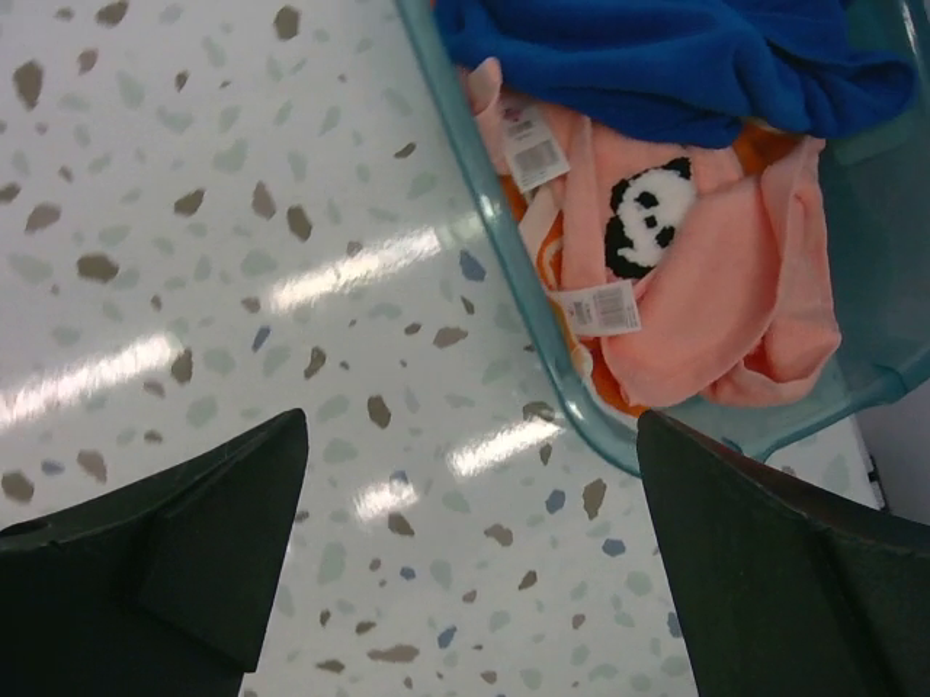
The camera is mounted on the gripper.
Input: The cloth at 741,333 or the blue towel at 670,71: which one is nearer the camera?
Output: the blue towel
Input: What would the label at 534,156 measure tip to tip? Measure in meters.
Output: about 0.048 m
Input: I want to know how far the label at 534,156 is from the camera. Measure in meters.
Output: about 0.302 m
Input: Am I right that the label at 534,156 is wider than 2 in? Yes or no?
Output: no
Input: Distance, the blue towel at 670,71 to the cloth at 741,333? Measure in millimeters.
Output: about 143 mm
